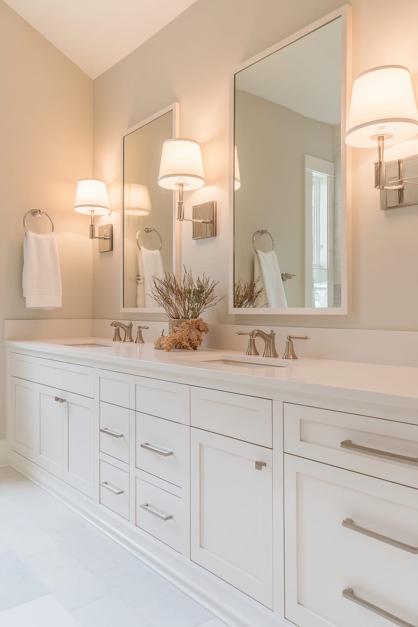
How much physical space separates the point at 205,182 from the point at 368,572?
5.88ft

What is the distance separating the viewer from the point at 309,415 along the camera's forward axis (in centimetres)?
115

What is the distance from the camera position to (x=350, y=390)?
1048 mm

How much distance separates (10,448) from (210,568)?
5.89ft

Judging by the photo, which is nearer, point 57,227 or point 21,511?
point 21,511

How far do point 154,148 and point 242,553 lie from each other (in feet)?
6.85

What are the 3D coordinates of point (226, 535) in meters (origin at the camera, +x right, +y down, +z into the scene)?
(0.05, 0.64, 1.36)

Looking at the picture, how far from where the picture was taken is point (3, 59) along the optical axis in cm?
279

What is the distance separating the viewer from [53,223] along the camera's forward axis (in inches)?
118

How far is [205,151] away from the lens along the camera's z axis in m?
2.31

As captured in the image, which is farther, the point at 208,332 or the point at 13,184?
the point at 13,184

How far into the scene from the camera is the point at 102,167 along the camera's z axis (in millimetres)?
3104

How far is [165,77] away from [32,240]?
1.19m

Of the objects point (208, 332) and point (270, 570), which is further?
point (208, 332)

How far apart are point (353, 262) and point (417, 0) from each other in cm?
84

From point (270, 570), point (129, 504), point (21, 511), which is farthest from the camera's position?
point (21, 511)

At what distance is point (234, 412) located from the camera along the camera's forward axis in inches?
53.3

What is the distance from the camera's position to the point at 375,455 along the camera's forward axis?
1016 mm

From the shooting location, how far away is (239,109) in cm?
211

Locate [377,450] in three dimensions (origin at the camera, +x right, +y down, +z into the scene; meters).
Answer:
(0.36, 0.29, 1.01)

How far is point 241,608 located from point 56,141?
279 cm

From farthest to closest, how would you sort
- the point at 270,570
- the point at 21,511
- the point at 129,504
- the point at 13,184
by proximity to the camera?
the point at 13,184 → the point at 21,511 → the point at 129,504 → the point at 270,570

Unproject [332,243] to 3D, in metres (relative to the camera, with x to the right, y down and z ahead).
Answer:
(0.44, -0.25, 1.71)
